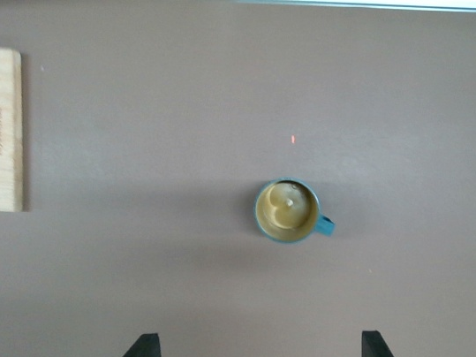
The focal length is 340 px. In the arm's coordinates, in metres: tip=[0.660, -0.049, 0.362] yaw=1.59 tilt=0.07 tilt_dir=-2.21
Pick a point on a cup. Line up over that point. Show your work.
Cup: pixel (288, 214)
Where the gripper would land: (286, 237)
Error right in the picture ≈ 0.004 m
Error up in the picture ≈ 0.032 m
Picture right, in the arm's axes = (cos(yaw), sin(yaw)) = (cos(1.59), sin(1.59)) = (-0.019, 1.000)
Picture up, in the arm's axes = (-sin(yaw), cos(yaw)) = (-1.000, -0.019)
Move = error right × picture right + error up × picture up = 0.004 × (-0.019, 1.000) + 0.032 × (-1.000, -0.019) = (-0.032, 0.003) m
Goal = tip + move = (0.660, -0.049) + (-0.032, 0.003) = (0.628, -0.046) m
Length of the move = √((-0.032)² + 0.003²) = 0.032 m
Lined up before the move (within 0.02 m)? 0.032 ≥ 0.02, so no
